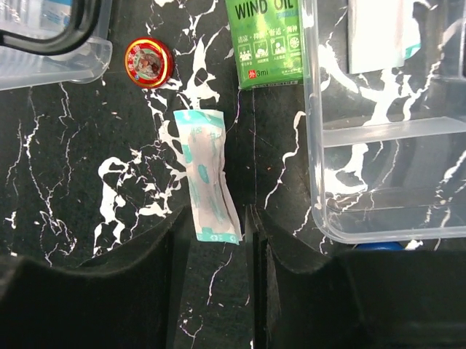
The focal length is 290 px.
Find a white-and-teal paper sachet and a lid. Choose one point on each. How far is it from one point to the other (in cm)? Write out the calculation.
White-and-teal paper sachet: pixel (201, 127), depth ≈ 15.8 cm
Lid: pixel (148, 57), depth ≈ 15.0 cm
Difference in the image plane ≈ 4.5 cm
Depth difference = 15.8 - 15.0 = 0.8 cm
Total distance = √(difference in the image plane² + depth difference²) = √(4.5² + 0.8²) = 4.6 cm
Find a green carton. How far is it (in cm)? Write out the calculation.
Location: (264, 25)
Edges: (233, 45), (300, 37)
Size in the image = √((300 - 233)² + (45 - 37)²) = 67 px
Actual size ≈ 3.0 cm
Depth = focal length × actual size / size in the image = 290 × 3.0 / 67 = 13.0 cm
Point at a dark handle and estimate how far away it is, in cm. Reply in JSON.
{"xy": [84, 10], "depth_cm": 8.7}
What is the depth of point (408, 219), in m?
0.17
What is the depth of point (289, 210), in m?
0.18
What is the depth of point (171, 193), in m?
0.19
